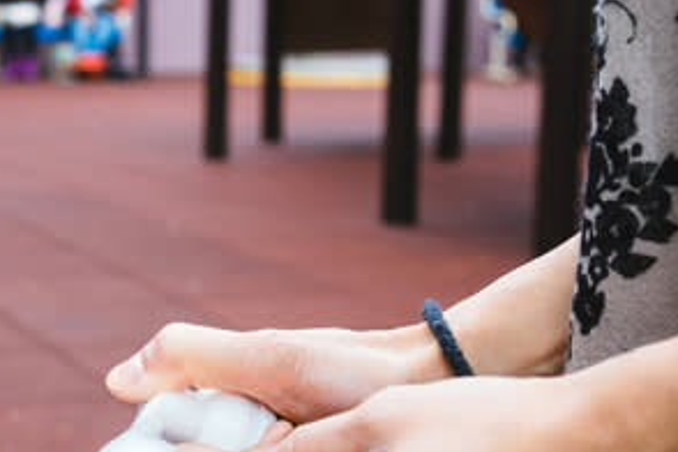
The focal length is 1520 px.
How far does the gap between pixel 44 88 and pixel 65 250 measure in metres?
11.9

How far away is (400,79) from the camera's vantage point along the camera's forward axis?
22.5ft

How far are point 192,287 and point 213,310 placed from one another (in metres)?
0.39

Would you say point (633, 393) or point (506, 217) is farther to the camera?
point (506, 217)

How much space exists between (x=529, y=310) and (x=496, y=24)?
69.5 feet

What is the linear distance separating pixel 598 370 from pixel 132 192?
23.5 ft

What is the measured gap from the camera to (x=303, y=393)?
47.3 inches

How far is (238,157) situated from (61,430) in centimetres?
608

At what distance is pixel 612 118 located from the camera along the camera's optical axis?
3.17 ft

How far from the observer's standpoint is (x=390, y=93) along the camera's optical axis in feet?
22.5

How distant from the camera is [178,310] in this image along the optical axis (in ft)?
16.2

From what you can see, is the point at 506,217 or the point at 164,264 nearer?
the point at 164,264

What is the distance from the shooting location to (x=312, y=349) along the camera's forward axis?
3.98 feet

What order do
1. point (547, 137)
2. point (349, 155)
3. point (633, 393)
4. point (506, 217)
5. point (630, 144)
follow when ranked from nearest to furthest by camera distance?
point (633, 393)
point (630, 144)
point (547, 137)
point (506, 217)
point (349, 155)

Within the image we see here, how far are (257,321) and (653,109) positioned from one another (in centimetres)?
388

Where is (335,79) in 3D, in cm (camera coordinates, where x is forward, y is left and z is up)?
(2063, 6, 196)

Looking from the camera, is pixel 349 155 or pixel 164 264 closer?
pixel 164 264

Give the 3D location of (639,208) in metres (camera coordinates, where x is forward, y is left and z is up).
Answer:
(0.94, -0.18, 0.01)

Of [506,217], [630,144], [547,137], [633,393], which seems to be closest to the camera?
[633,393]

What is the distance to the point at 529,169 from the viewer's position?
9.42 metres

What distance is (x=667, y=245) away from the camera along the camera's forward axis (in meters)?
0.93

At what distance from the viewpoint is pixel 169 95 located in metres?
16.4

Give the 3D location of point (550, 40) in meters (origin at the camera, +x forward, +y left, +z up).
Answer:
(5.79, -0.77, 0.68)
